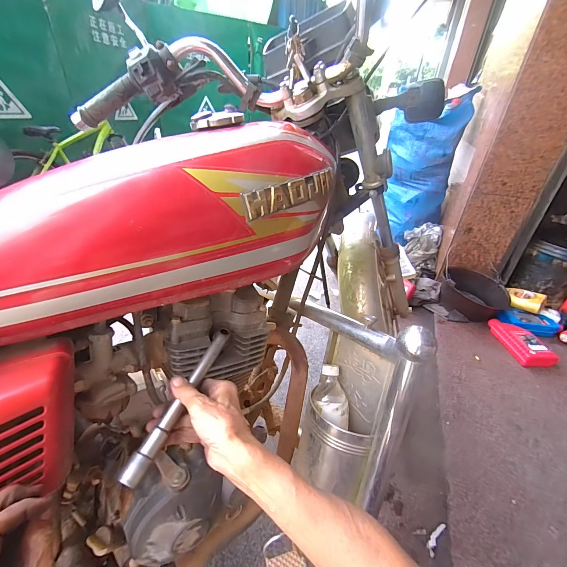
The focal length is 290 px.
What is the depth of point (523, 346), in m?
1.135
